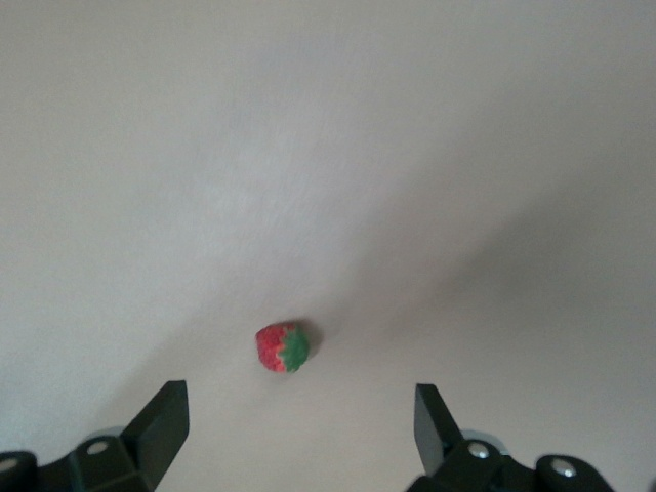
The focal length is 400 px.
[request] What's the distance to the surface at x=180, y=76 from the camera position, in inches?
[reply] ~10.6 inches.
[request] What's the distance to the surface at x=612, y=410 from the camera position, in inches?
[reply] ~10.7 inches.
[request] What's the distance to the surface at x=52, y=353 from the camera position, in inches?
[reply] ~12.2 inches.
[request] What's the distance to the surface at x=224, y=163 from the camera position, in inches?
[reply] ~10.8 inches.
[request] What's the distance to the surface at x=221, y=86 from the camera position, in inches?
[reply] ~10.5 inches.
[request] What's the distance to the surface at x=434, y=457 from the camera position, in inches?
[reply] ~4.7 inches.
